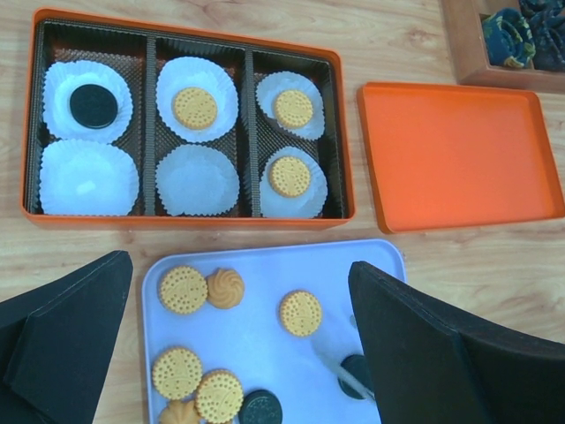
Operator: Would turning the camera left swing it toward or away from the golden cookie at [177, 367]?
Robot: toward
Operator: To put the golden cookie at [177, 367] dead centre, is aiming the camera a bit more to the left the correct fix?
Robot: yes
